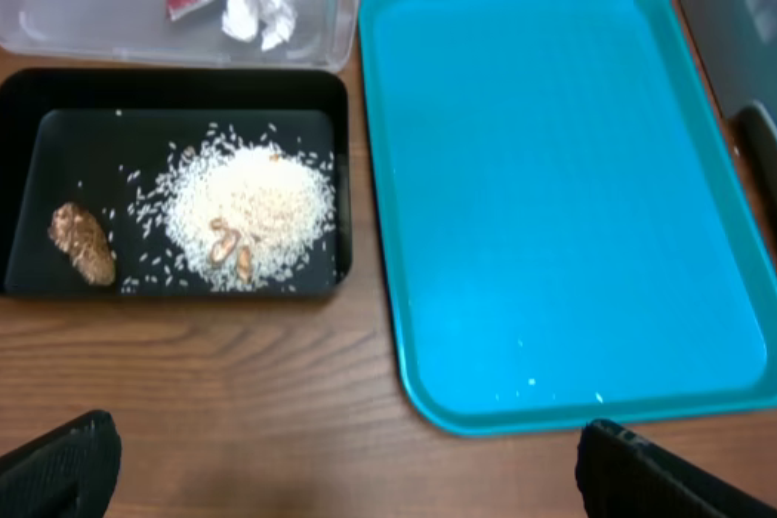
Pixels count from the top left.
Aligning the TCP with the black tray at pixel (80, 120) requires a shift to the left.
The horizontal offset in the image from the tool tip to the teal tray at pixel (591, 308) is nineteen centimetres to the right.
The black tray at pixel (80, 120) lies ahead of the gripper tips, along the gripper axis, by thirty-four centimetres.
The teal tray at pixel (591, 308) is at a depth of thirty-seven centimetres.
